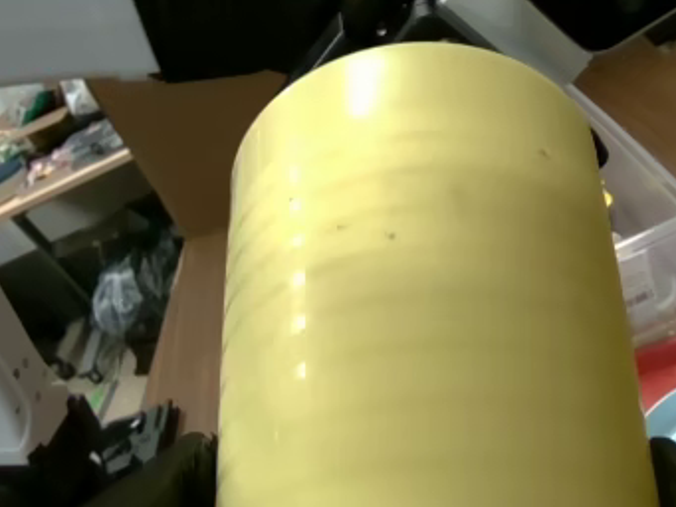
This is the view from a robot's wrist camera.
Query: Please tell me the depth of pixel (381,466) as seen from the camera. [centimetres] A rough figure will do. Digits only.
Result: 7
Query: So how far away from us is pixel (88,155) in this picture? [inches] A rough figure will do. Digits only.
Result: 78
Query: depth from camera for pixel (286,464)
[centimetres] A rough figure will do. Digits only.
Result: 7
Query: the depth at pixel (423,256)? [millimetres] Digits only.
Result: 78
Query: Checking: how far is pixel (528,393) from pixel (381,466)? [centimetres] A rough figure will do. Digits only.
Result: 2
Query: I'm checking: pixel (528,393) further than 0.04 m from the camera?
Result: Yes
